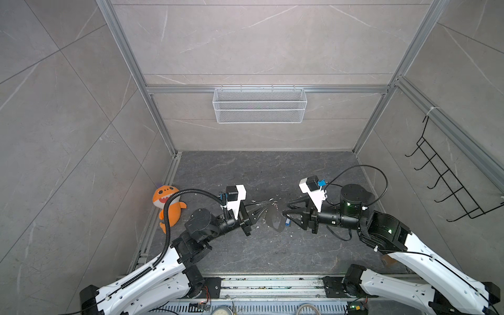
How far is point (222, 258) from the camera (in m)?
0.822
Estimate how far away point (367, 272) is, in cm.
64.1
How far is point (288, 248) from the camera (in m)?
0.851
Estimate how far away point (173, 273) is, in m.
0.485
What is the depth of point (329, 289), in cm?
74.5
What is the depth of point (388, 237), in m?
0.423
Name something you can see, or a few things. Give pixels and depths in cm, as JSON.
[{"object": "aluminium rail frame front", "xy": [301, 294], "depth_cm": 74.0}, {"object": "black wire hook rack", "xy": [434, 159], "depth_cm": 73.7}]
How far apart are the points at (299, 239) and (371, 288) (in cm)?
32.4
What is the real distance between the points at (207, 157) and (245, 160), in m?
0.243
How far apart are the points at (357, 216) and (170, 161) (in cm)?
114.4
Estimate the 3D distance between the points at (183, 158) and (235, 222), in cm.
80.8
